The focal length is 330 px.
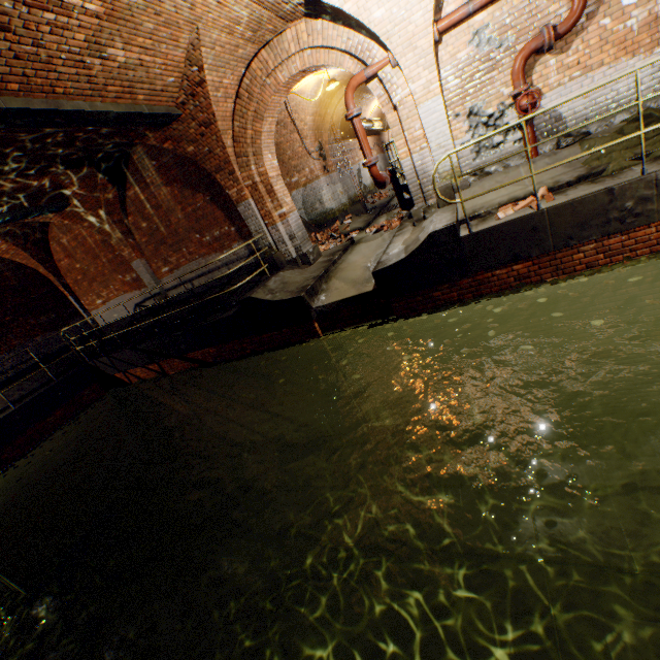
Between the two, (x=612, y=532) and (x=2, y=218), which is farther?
(x=2, y=218)

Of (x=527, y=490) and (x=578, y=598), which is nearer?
(x=578, y=598)

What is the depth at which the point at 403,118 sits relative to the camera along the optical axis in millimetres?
6848

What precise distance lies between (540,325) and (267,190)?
280 inches

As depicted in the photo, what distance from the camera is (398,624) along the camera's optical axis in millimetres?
5844

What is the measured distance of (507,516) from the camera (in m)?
6.30

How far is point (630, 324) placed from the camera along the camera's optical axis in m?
5.50

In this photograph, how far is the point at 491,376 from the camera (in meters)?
6.82

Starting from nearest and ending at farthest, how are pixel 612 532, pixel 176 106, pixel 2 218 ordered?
pixel 612 532 < pixel 176 106 < pixel 2 218

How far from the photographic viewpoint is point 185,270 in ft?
36.0

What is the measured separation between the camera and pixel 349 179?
16.1 meters

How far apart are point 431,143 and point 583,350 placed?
196 inches

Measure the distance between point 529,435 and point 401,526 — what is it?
131 inches

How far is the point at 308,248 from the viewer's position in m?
9.57

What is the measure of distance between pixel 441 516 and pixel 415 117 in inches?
325

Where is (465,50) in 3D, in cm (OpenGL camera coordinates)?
(251, 518, -611)

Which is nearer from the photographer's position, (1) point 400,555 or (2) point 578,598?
(2) point 578,598

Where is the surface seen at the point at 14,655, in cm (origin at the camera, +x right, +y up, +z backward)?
(-768, -793, -805)

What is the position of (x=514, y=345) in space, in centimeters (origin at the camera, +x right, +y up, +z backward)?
(353, -31, -633)

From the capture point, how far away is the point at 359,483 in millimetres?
8180

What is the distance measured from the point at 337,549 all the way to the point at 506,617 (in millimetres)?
3389

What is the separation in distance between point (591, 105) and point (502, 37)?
6.59 ft

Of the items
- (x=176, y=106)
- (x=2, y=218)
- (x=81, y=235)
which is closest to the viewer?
(x=176, y=106)
